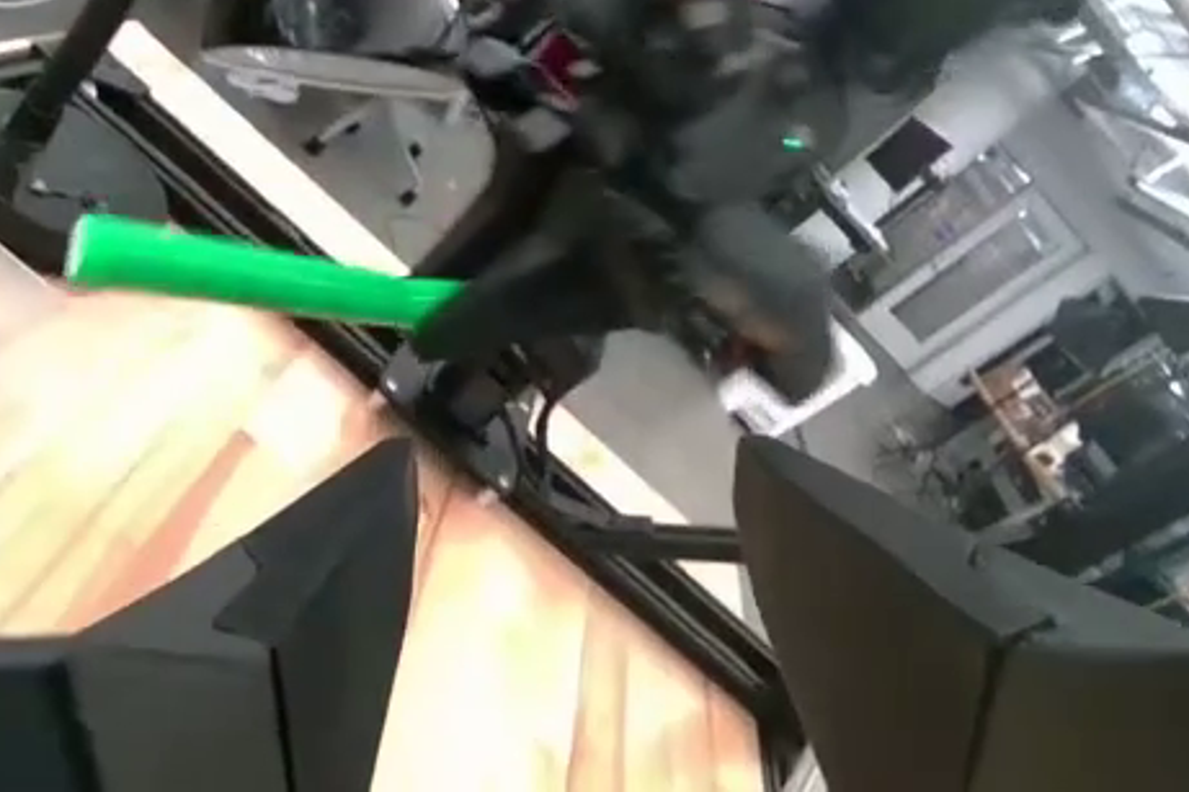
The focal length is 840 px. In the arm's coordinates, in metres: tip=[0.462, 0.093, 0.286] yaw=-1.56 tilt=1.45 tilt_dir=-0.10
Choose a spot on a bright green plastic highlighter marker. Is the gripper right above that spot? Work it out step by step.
Bright green plastic highlighter marker: pixel (130, 254)
Where the gripper would land: below the picture
Error right in the picture ≈ -0.069 m
Error up in the picture ≈ 0.103 m
Picture right, in the arm's axes = (cos(yaw), sin(yaw)) = (cos(-1.56), sin(-1.56)) = (0.011, -1.000)
Picture up, in the arm's axes = (-sin(yaw), cos(yaw)) = (1.000, 0.011)
Move = error right × picture right + error up × picture up = -0.069 × (0.011, -1.000) + 0.103 × (1.000, 0.011) = (0.102, 0.070) m
Goal = tip + move = (0.462, 0.093) + (0.102, 0.070) = (0.564, 0.163) m
Length of the move = √(0.102² + 0.070²) = 0.124 m
Lined up (within 0.02 m)? 0.124 ≥ 0.02, so no
